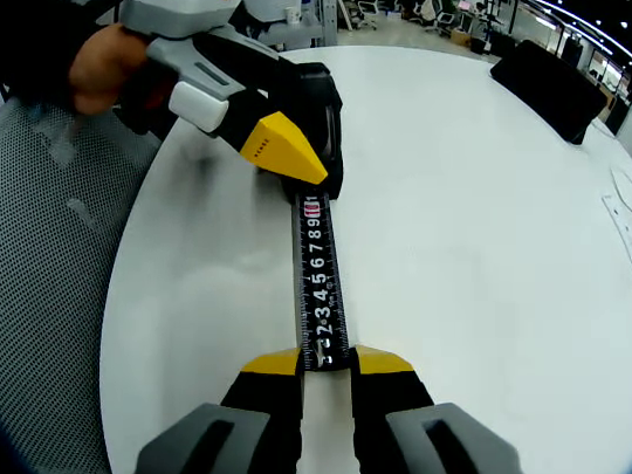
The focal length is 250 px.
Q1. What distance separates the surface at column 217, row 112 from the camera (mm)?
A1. 109 millimeters

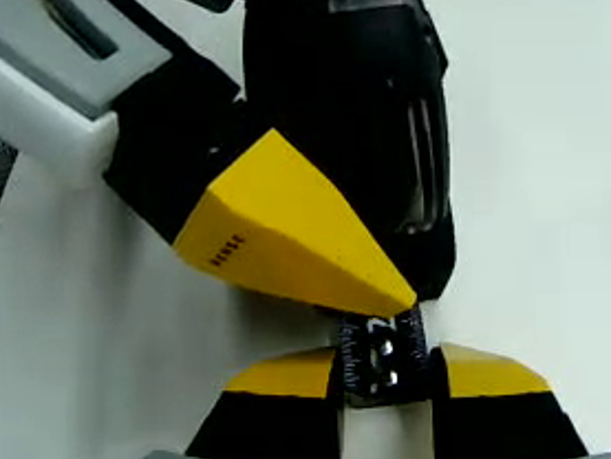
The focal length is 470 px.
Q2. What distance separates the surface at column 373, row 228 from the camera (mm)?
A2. 103 millimeters

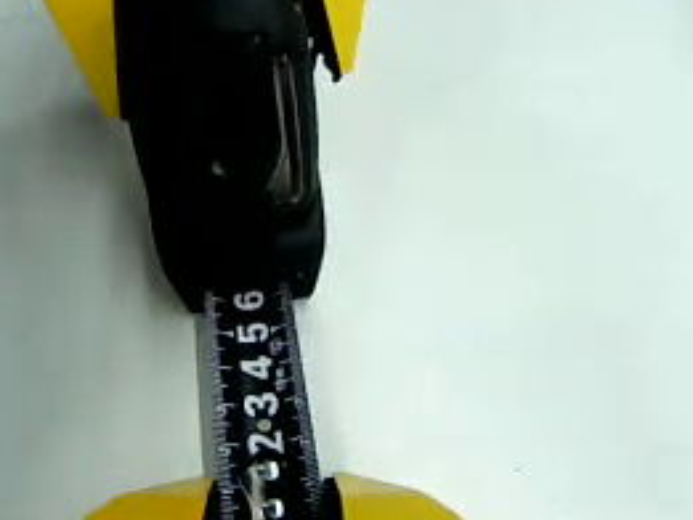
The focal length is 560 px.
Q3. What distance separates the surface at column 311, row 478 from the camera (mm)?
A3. 124 millimeters

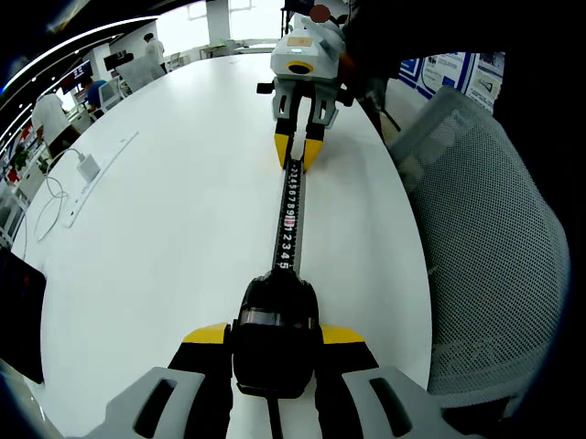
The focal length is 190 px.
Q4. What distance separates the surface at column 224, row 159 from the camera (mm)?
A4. 277 millimeters

